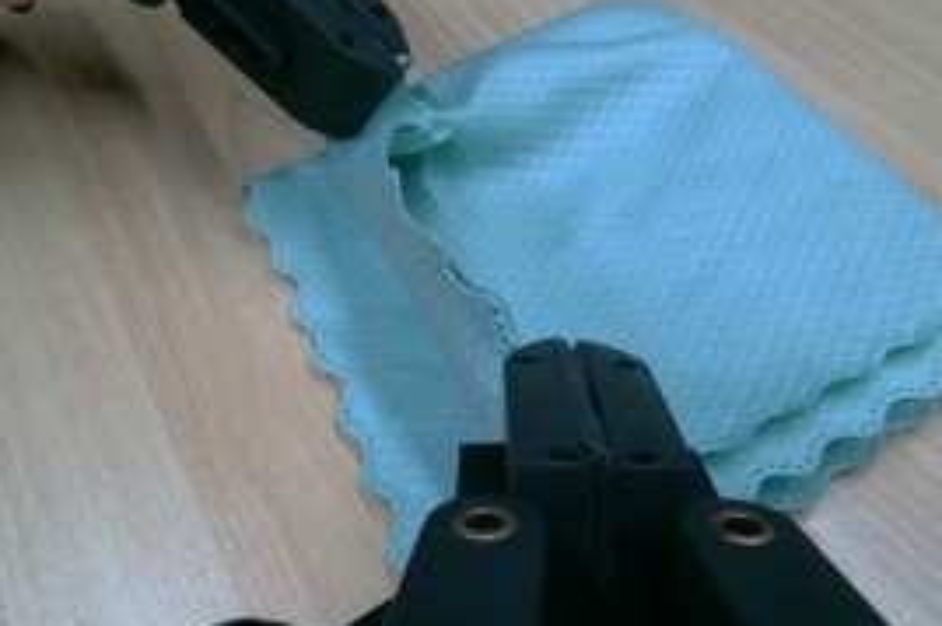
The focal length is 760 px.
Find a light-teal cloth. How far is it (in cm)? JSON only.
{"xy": [597, 190], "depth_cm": 16.1}
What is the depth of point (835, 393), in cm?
13.2
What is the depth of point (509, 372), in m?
0.098
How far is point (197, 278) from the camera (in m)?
0.163
